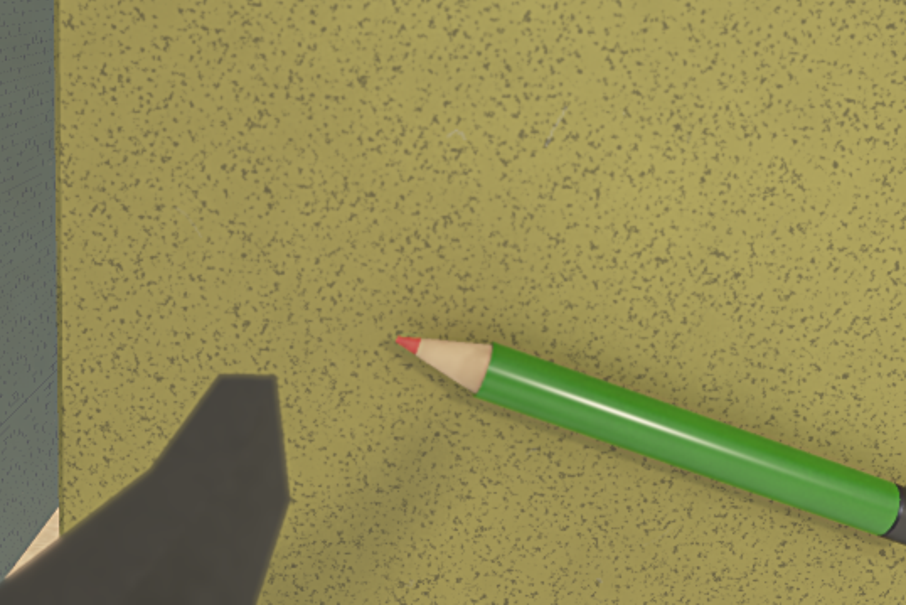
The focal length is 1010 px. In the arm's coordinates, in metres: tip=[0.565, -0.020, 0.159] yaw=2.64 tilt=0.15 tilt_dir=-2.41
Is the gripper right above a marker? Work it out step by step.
Marker: pixel (687, 440)
Where the gripper would land: (549, 212)
Error right in the image ≈ 0.031 m
Error up in the image ≈ -0.049 m
Image right, in the arm's axes = (cos(yaw), sin(yaw)) = (cos(2.64), sin(2.64)) = (-0.877, 0.481)
Image up, in the arm's axes = (-sin(yaw), cos(yaw)) = (-0.481, -0.877)
Move = error right × image right + error up × image up = 0.031 × (-0.877, 0.481) + (-0.049) × (-0.481, -0.877) = (-0.004, 0.058) m
Target = tip + move = (0.565, -0.020) + (-0.004, 0.058) = (0.561, 0.038) m
Distance to move = √((-0.004)² + 0.058²) = 0.058 m
Lined up (within 0.02 m)? 0.058 ≥ 0.02, so no
